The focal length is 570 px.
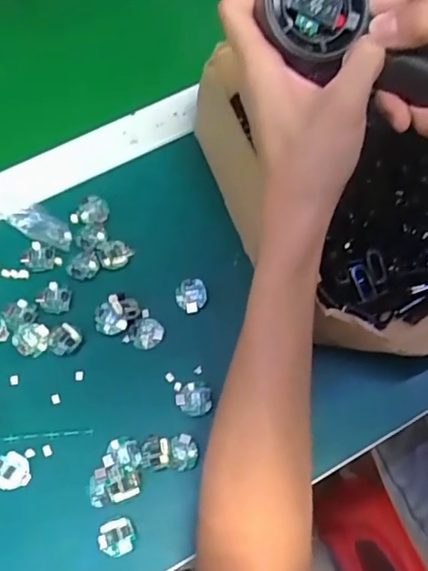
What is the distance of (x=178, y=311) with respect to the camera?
16.91 inches

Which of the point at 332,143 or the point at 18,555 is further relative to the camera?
the point at 18,555

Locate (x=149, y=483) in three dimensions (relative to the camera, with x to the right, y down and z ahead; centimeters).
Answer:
(-4.3, 13.2, 37.4)

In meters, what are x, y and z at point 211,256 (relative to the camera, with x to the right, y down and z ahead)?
(-0.001, -0.022, 0.449)

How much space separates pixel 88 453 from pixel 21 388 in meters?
0.070

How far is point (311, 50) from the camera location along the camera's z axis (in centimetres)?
32.1

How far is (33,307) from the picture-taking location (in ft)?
1.418

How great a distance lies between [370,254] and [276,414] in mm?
151

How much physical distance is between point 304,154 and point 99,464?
24.2 centimetres

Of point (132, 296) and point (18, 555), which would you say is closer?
point (18, 555)

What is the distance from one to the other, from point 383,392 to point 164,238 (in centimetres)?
20.6

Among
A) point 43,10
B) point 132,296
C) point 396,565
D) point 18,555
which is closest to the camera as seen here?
point 18,555

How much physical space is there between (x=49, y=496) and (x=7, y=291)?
0.156 metres

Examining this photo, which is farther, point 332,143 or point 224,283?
point 224,283

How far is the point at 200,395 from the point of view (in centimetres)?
39.5

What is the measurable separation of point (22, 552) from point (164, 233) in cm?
24.9

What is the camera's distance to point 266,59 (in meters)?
0.320

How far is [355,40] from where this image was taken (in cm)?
31.6

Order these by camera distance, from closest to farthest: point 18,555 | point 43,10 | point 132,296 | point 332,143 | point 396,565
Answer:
point 332,143 → point 18,555 → point 132,296 → point 396,565 → point 43,10

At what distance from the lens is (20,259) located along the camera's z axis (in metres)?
0.453

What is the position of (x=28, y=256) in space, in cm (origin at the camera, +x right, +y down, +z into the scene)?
(-14.1, -2.1, 45.2)

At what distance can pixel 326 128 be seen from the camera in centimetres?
30.8

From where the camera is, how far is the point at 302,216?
0.319 metres
